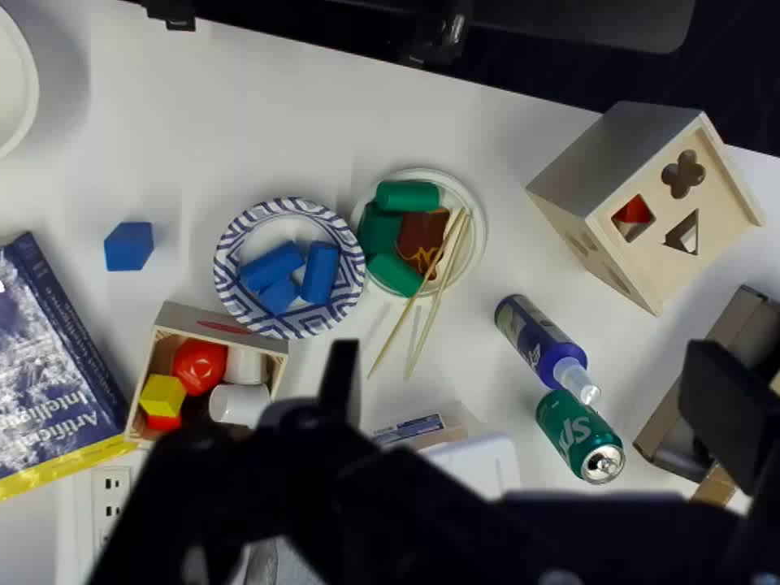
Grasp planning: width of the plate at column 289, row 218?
That'd be about 0.150 m.
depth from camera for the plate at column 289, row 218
That's 0.618 m.
